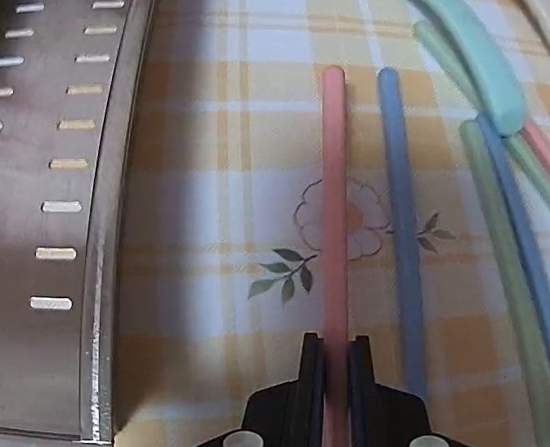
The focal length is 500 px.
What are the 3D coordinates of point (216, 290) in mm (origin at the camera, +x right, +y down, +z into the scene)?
(-18, 20, 151)

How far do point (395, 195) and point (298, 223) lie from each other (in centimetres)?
3.6

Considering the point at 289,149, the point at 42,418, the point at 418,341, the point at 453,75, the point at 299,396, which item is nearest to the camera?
the point at 299,396

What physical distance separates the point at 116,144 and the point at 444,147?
0.400ft

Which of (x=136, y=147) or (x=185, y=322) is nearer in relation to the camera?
(x=185, y=322)

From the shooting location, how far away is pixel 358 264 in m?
0.160

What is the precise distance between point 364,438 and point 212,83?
14.0cm

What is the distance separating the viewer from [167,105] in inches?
6.96

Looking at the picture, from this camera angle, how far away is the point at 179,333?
0.474ft

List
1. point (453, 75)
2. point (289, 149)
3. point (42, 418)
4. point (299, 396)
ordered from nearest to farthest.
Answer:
point (299, 396) → point (42, 418) → point (289, 149) → point (453, 75)

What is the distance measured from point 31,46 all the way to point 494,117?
18.9 centimetres

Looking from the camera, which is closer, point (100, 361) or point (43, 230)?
point (100, 361)

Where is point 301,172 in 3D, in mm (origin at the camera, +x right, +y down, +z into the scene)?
(9, -17, 172)

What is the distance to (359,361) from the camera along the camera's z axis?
4.36 inches

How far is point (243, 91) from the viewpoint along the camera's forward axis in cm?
18.3

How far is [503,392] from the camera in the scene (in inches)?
5.75

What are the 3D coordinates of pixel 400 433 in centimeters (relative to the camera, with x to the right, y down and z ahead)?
(2.2, 3.9, 8.5)

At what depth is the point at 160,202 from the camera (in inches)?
6.33

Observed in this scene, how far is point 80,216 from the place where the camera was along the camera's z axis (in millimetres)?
155

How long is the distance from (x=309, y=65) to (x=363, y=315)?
0.100 m

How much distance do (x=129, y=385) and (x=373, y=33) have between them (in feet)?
0.553

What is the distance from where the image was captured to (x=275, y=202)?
0.166 m

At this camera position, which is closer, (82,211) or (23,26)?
(82,211)
